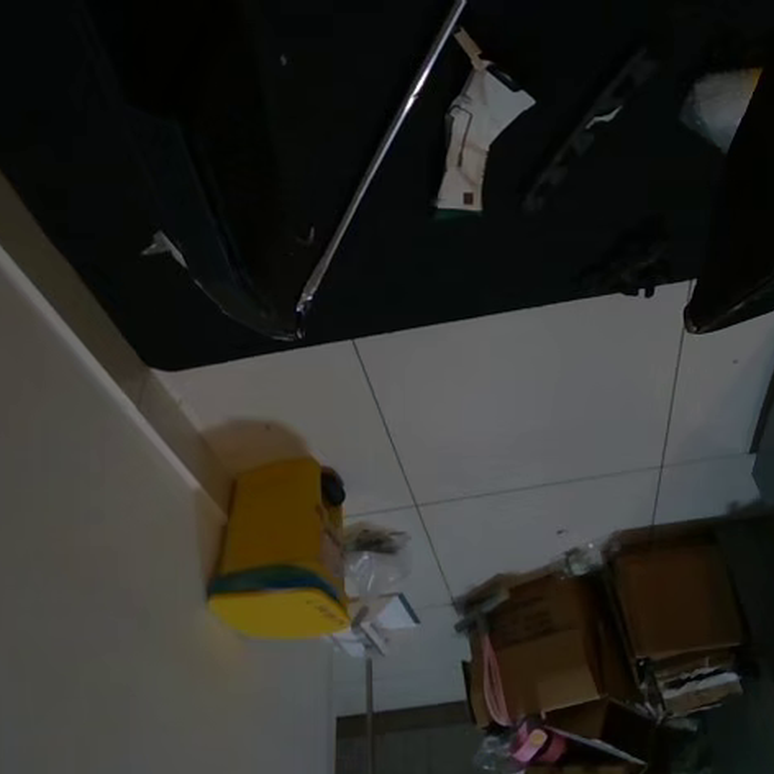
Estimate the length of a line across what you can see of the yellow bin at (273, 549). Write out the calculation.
True size ≈ 18.2 cm
Endpoints: (222, 552), (340, 546)
Size in the image = √((340 − 222)² + (552 − 546)²) = 118 px
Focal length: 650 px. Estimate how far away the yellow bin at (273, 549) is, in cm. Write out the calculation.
Distance = focal length × true size / size in the image = 650 × 18.2 / 118 = 100.3 cm
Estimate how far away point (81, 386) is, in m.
0.786
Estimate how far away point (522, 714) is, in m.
1.330
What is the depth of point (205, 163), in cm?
6.9
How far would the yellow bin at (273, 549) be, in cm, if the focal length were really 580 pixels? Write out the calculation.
Distance = focal length × true size / size in the image = 580 × 18.2 / 118 = 89.5 cm
